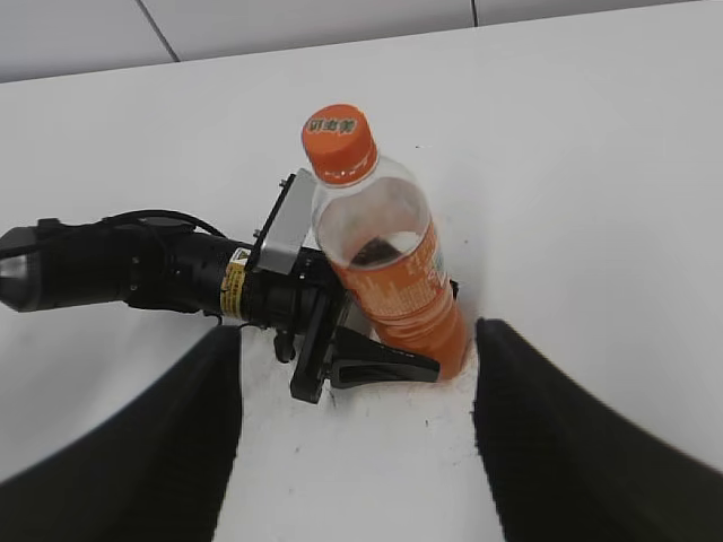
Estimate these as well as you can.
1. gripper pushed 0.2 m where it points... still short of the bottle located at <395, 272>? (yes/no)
no
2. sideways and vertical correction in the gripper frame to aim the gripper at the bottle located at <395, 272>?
0.020 m to the right, then 0.047 m down
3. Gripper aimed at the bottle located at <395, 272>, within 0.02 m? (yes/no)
no
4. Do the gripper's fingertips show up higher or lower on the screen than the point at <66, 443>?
higher
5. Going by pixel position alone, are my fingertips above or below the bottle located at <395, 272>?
below
